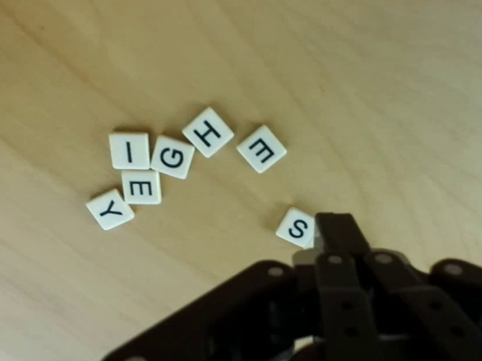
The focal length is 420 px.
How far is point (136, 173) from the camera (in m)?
0.22
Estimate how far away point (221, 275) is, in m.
0.25
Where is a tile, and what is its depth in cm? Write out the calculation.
Pixel: (208, 132)
Edges: (194, 118), (221, 148)
Size in the image = √((221 - 194)² + (148 - 118)²) = 40 px
Actual size ≈ 1.9 cm
Depth = focal length × actual size / size in the image = 420 × 1.9 / 40 = 19.9 cm
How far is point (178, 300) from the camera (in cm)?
25.6
